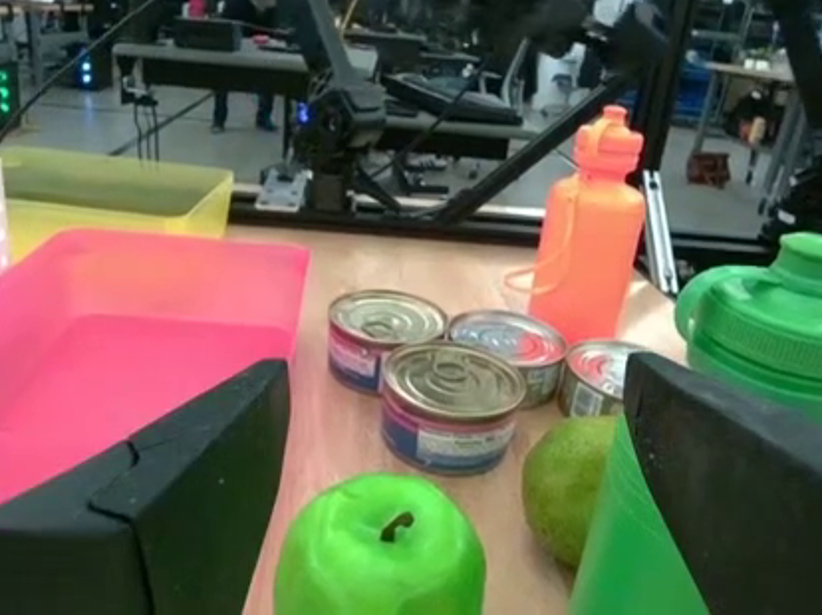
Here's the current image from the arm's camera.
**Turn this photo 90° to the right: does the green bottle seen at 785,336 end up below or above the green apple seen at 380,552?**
Below.

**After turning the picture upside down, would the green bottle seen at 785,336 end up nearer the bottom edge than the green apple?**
Yes.

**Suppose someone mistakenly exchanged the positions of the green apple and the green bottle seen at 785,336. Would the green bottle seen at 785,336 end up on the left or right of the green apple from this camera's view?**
Left.

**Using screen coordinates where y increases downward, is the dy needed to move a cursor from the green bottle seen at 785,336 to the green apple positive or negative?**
Positive.

